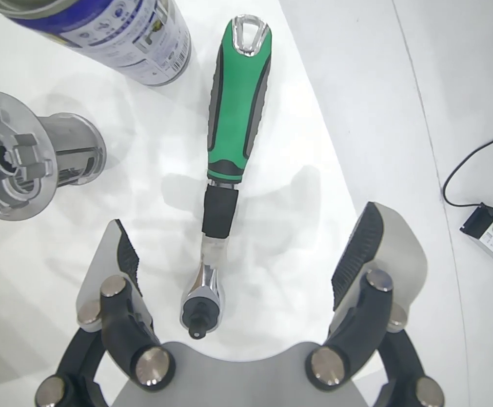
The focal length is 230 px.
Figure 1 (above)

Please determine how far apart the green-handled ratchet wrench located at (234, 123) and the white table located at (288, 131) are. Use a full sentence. The straight-line distance between the green-handled ratchet wrench located at (234, 123) and the white table located at (288, 131) is 43 millimeters.
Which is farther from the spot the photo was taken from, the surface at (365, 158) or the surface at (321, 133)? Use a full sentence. Measured from the camera, the farther of the surface at (365, 158) and the surface at (321, 133) is the surface at (365, 158).
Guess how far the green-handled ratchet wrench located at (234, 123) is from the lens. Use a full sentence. The distance from the camera to the green-handled ratchet wrench located at (234, 123) comes out to 129 millimeters.
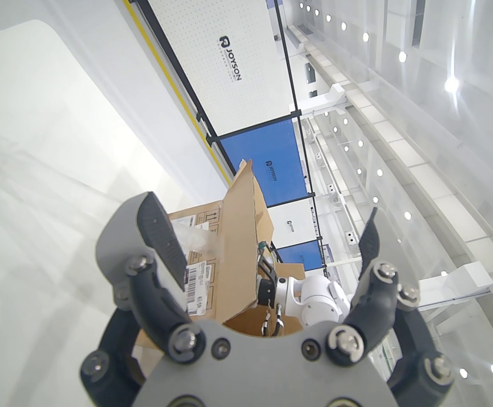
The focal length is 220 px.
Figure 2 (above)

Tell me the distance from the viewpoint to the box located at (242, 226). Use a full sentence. By my estimate, the box located at (242, 226) is 317 millimeters from the camera.
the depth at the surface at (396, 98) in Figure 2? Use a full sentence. The depth of the surface at (396, 98) in Figure 2 is 4877 millimeters.
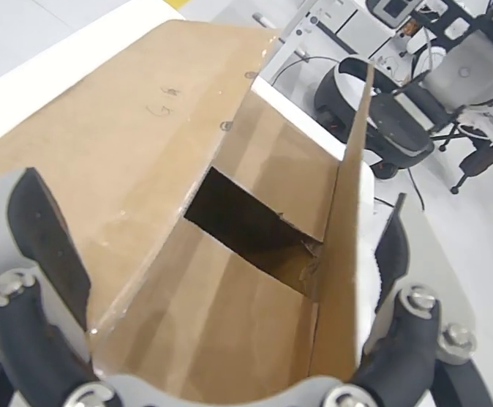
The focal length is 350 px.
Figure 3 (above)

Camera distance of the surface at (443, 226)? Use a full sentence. The surface at (443, 226) has a depth from the camera of 2401 millimeters.
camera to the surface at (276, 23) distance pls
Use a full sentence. By my estimate, the surface at (276, 23) is 2439 millimeters from the camera.
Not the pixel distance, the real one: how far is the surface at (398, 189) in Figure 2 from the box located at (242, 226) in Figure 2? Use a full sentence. The 3D distance between the surface at (398, 189) in Figure 2 and the box located at (242, 226) in Figure 2 comes to 6213 millimeters.
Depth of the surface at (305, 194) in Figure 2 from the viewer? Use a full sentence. The surface at (305, 194) in Figure 2 appears at a camera distance of 3380 millimeters.
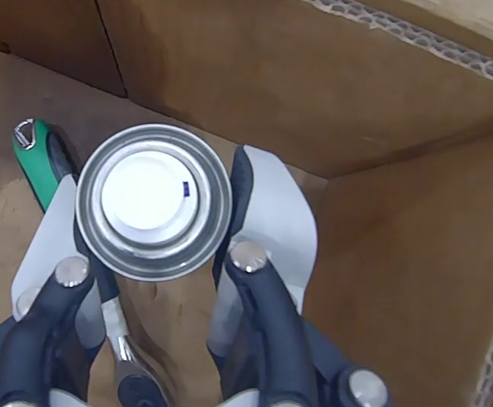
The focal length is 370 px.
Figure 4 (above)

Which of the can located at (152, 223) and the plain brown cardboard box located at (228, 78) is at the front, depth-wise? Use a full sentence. Between the plain brown cardboard box located at (228, 78) and the can located at (152, 223), the nearer to the camera turns out to be the can.
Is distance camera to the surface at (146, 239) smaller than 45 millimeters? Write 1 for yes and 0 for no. 0
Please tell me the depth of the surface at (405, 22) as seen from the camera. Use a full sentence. Along the camera's viewing axis, the surface at (405, 22) is 93 millimeters out.
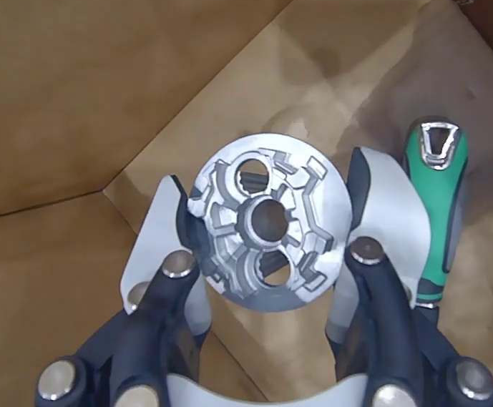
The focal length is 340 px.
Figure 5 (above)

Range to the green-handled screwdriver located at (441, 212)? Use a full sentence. The depth of the green-handled screwdriver located at (441, 212) is 145 millimeters.
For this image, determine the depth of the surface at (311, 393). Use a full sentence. Relative to the camera, the surface at (311, 393) sits at a depth of 215 millimeters.
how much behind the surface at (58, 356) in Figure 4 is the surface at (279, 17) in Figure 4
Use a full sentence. Measured from the camera, the surface at (279, 17) in Figure 4 sits behind the surface at (58, 356) in Figure 4 by 31 millimeters.
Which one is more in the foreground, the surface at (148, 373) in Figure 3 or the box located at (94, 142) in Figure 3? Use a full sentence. The surface at (148, 373) in Figure 3 and the box located at (94, 142) in Figure 3 differ in depth, and the closer of them is the surface at (148, 373) in Figure 3.
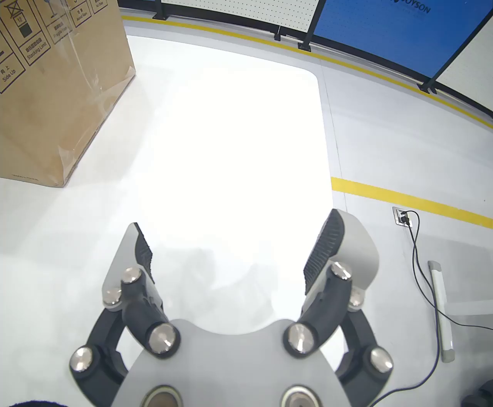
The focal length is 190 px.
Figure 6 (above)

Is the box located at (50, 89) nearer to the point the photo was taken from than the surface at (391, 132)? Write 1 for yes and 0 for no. 1
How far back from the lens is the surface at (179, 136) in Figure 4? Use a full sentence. By my estimate, the surface at (179, 136) in Figure 4 is 96 millimeters from the camera.
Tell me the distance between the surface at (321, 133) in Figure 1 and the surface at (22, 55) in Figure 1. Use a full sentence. The distance of the surface at (321, 133) in Figure 1 from the surface at (22, 55) in Figure 1 is about 196 millimeters.
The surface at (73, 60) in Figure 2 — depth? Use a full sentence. From the lens, the surface at (73, 60) in Figure 2 is about 362 millimeters away.
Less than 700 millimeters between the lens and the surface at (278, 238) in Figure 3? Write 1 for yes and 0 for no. 1
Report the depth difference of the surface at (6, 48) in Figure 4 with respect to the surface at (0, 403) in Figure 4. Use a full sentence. The camera's distance to the surface at (6, 48) in Figure 4 is greater than its distance to the surface at (0, 403) in Figure 4 by 155 millimeters.
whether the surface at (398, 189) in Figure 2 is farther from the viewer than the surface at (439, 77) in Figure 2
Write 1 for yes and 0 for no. 1
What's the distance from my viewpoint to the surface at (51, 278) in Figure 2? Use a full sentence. The surface at (51, 278) in Figure 2 has a depth from the camera of 275 millimeters.
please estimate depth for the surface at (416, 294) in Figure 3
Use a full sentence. The z-distance from the camera to the surface at (416, 294) in Figure 3 is 90 millimeters.
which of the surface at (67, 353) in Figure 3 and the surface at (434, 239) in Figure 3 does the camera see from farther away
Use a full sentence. Between the surface at (67, 353) in Figure 3 and the surface at (434, 239) in Figure 3, the one lying at greater depth is the surface at (434, 239) in Figure 3.
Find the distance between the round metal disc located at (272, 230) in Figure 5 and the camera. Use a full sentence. From where the picture was taken, the round metal disc located at (272, 230) in Figure 5 is about 109 millimeters away.
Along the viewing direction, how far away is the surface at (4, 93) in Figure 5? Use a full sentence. Along the camera's viewing axis, the surface at (4, 93) in Figure 5 is 103 millimeters out.
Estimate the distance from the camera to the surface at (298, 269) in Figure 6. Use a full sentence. Measured from the camera, the surface at (298, 269) in Figure 6 is 208 millimeters away.
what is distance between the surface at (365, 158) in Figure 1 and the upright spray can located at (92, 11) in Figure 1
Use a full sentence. Measured in 3D, the distance from the surface at (365, 158) in Figure 1 to the upright spray can located at (92, 11) in Figure 1 is 873 millimeters.
